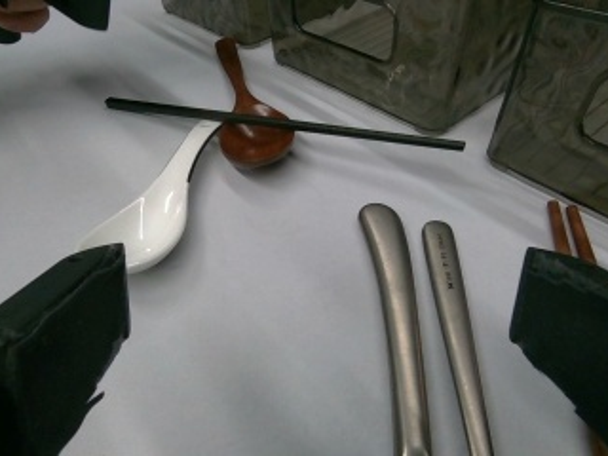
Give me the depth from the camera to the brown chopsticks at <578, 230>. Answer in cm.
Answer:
17.7 centimeters.
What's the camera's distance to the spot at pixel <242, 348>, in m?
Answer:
0.154 meters.
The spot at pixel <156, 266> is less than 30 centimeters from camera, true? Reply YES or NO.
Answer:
YES.
